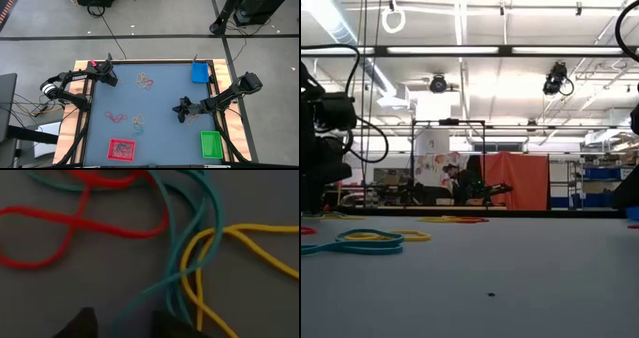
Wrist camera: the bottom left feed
> Where along the depth axis is the surface at column 170, row 178, counting from the camera? No need to be exact. Reply in plain English.
The surface at column 170, row 178 sits 5 inches from the camera.
> What distance separates the surface at column 7, row 282 from the camera? No need to be exact. Reply in plain English.
Measured from the camera, the surface at column 7, row 282 is 5 inches away.
> What's the camera depth reading for the surface at column 182, row 232? No need to be exact. Reply in plain English.
From the viewpoint of this photo, the surface at column 182, row 232 is 5 inches away.
> depth from camera for the surface at column 231, row 302
No need to be exact. Reply in plain English.
The surface at column 231, row 302 is at a depth of 5 inches.
> How far are the surface at column 281, row 256 and the surface at column 22, row 221 from each other? No need to be exact. Reply in plain English.
The distance separating the surface at column 281, row 256 and the surface at column 22, row 221 is roughly 4 inches.
> Find the real distance, not the image one, between the surface at column 231, row 302 and the surface at column 170, row 178. No need to be exact. Reply in plain English.
The distance separating the surface at column 231, row 302 and the surface at column 170, row 178 is roughly 2 inches.
